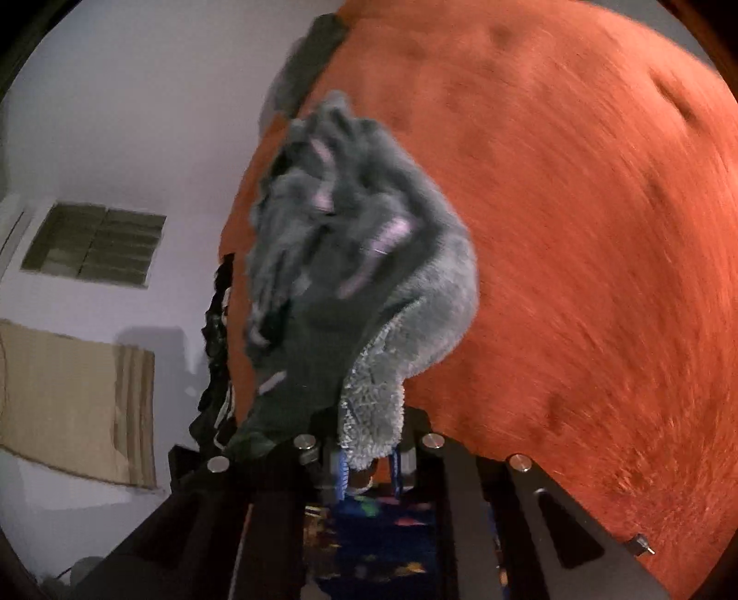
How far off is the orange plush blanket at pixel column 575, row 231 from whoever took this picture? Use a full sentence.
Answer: The depth of the orange plush blanket at pixel column 575, row 231 is 121 mm.
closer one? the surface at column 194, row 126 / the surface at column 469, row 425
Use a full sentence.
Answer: Measured from the camera, the closer of the surface at column 194, row 126 and the surface at column 469, row 425 is the surface at column 469, row 425.
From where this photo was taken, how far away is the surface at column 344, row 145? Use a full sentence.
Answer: The surface at column 344, row 145 has a depth from the camera of 284 mm.
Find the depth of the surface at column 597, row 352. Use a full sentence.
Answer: Seen from the camera, the surface at column 597, row 352 lies at a depth of 108 mm.
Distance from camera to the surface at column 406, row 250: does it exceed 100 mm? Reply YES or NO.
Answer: YES
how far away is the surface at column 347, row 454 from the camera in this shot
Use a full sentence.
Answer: Measured from the camera, the surface at column 347, row 454 is 79 mm away.
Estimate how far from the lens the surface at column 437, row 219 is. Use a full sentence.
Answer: The photo places the surface at column 437, row 219 at a depth of 193 mm.
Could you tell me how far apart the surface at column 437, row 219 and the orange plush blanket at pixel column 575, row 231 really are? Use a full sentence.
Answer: As the crow flies, the surface at column 437, row 219 to the orange plush blanket at pixel column 575, row 231 is 98 mm.
